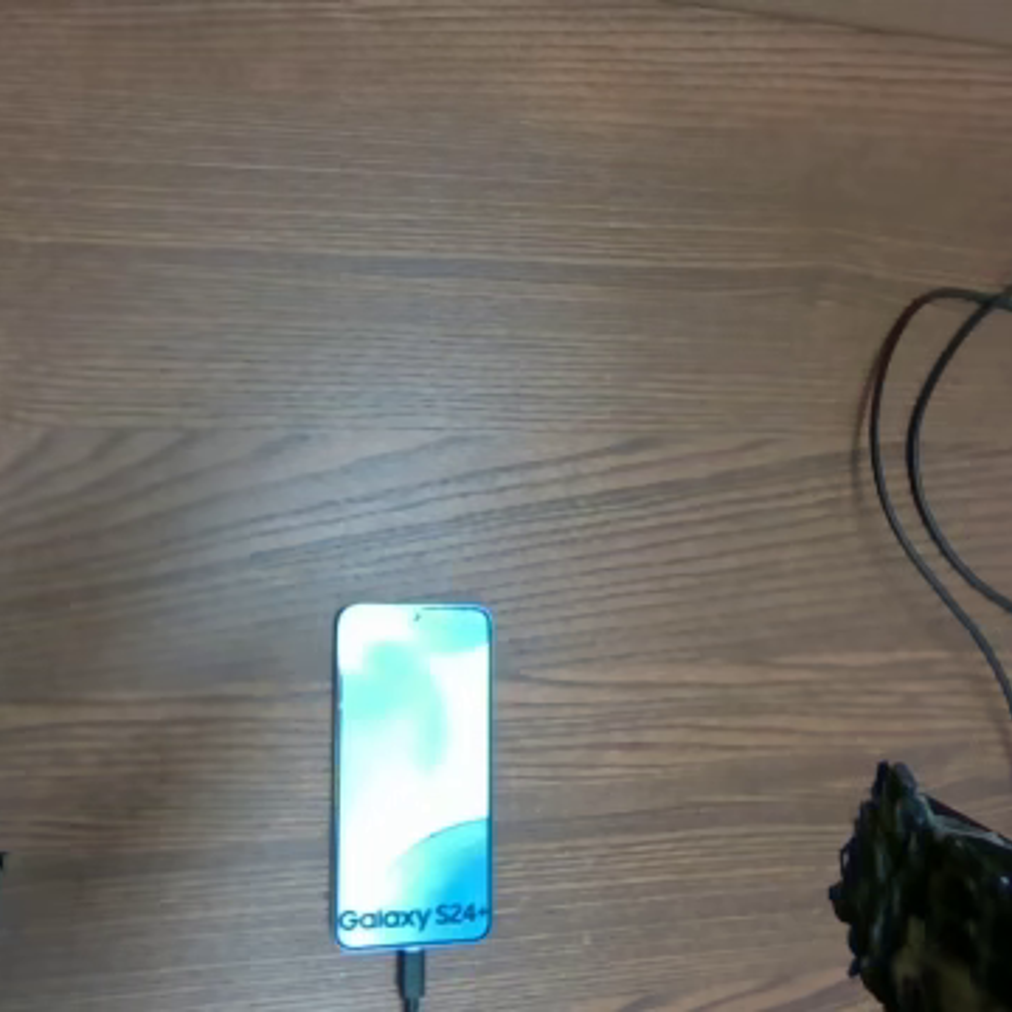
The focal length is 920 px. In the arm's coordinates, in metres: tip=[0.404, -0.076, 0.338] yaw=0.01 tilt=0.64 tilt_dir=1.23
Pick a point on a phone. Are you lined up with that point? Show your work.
Phone: pixel (414, 647)
Spot straight below the gripper: (243, 677)
Offset right in the image ~ 0.079 m
Offset up in the image ~ 0.014 m
Image right, in the arm's axes = (cos(yaw), sin(yaw)) = (cos(0.01), sin(0.01)) = (1.000, 0.010)
Image up, in the arm's axes = (-sin(yaw), cos(yaw)) = (-0.010, 1.000)
Move = offset right * image right + offset up * image up = 0.079 * (1.000, 0.010) + 0.014 * (-0.010, 1.000) = (0.079, 0.015) m
Target = tip + move = (0.404, -0.076) + (0.079, 0.015) = (0.483, -0.061) m
Length of the move = sqrt(0.079**2 + 0.015**2) = 0.080 m
Lined up (within 0.02 m)? 0.080 >= 0.02, so no
